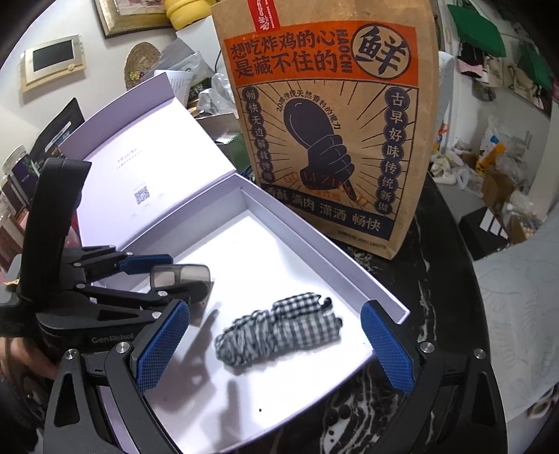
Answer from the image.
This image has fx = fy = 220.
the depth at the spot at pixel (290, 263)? 20.7 cm.
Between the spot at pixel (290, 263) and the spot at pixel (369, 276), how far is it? 9.5 cm.
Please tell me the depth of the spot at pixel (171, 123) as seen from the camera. 26.1 cm.
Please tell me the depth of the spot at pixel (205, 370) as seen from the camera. 15.4 cm.
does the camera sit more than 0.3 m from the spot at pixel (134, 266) No.
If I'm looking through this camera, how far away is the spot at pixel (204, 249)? 24.6 cm.
